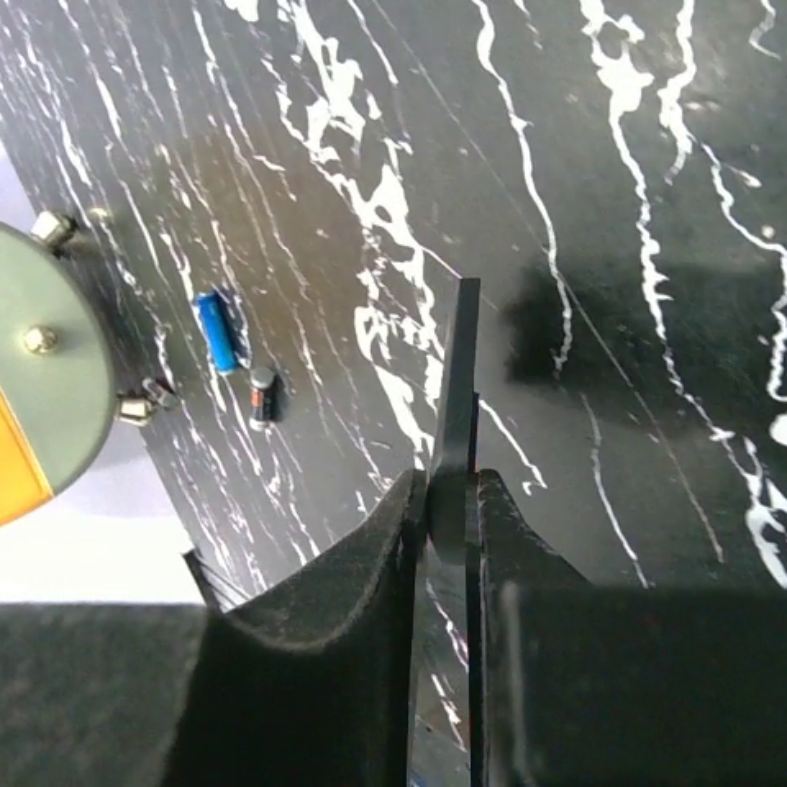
Q1. How deep is the blue battery relative to the fingertips, in the gripper's pointing direction?
A1. 17.6 centimeters

Q2. How far should you strafe to line up with the blue battery?
A2. Left: 12.3 centimeters

